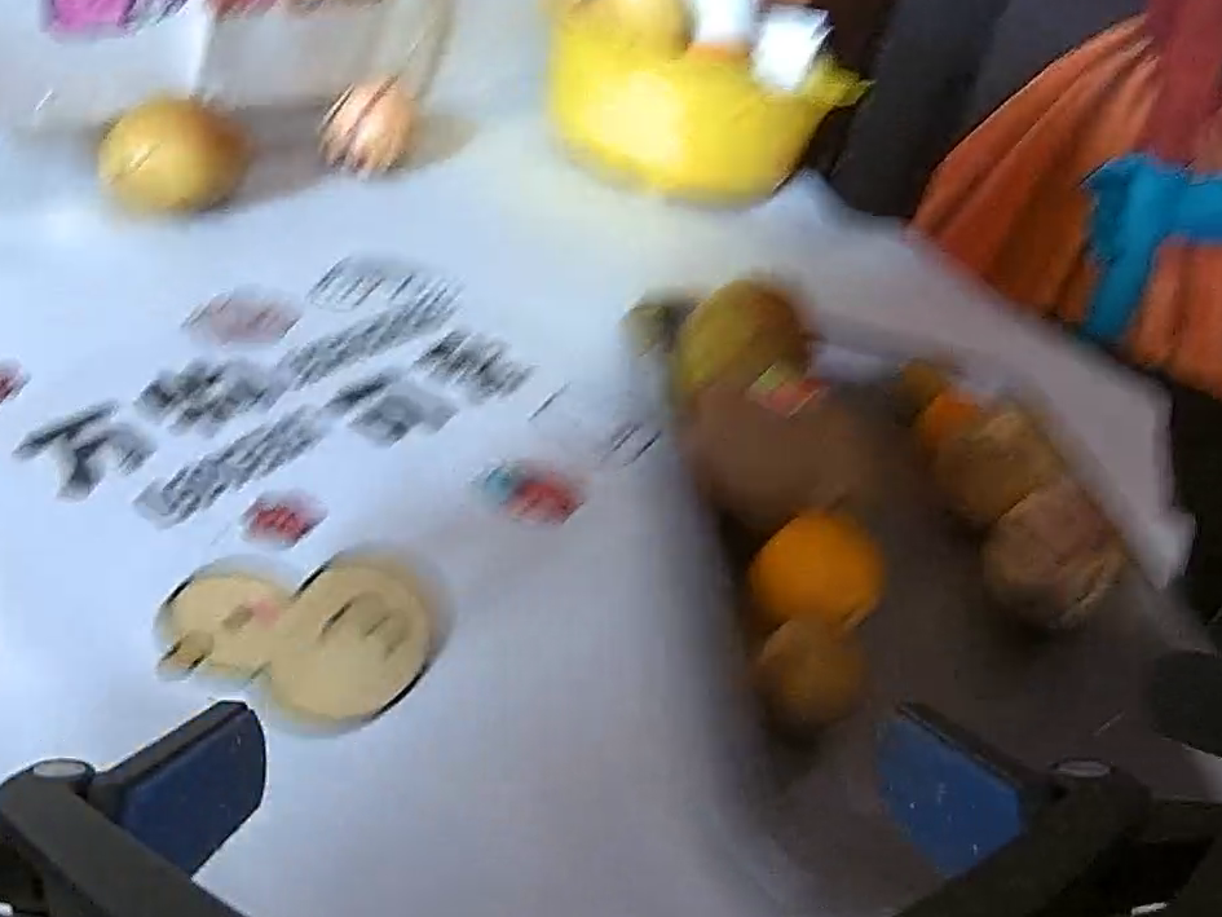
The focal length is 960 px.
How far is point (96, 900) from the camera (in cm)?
6.7
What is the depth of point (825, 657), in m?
0.230
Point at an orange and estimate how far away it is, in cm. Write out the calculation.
Position in the image: (823, 572)
Endpoints: (750, 571), (882, 571)
Apparent size = 882 − 750 = 132 px
Actual size ≈ 3.8 cm
Distance = focal length × actual size / apparent size = 960 × 3.8 / 132 = 27.6 cm
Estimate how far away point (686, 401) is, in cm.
34.0
